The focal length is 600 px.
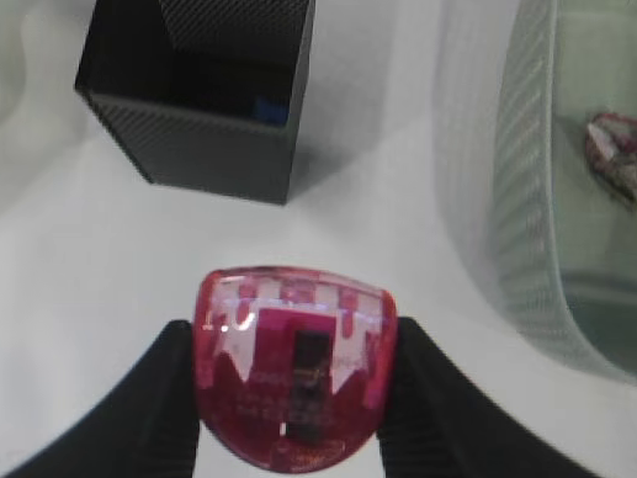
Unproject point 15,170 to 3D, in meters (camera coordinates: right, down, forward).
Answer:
(-0.152, -0.034, 0.298)

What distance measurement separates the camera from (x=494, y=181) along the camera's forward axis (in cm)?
28.8

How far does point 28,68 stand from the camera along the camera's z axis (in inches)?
12.12

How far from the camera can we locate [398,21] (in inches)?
12.65

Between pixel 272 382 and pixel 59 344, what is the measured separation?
21.3 centimetres

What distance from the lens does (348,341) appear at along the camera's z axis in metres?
0.104

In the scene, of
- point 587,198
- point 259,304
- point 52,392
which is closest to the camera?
point 259,304

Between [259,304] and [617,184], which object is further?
[617,184]

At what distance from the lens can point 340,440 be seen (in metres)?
0.108

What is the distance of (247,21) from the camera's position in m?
0.265

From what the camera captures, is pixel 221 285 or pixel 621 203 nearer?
pixel 221 285

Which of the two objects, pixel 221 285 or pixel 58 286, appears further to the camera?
pixel 58 286

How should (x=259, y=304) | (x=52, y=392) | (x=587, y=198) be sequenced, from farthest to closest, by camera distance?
(x=587, y=198), (x=52, y=392), (x=259, y=304)

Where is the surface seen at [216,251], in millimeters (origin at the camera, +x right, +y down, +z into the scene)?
(-50, 6, 295)

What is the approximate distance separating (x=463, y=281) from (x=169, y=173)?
0.150 metres

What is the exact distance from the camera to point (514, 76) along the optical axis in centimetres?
26.2

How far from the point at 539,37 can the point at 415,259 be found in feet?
0.377

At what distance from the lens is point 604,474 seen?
0.285 meters

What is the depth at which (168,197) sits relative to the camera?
0.299 meters

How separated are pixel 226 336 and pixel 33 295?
219mm

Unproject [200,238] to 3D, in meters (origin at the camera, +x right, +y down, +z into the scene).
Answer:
(-0.058, 0.000, 0.296)

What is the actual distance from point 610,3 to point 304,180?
0.186 metres

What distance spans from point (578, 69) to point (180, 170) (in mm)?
211
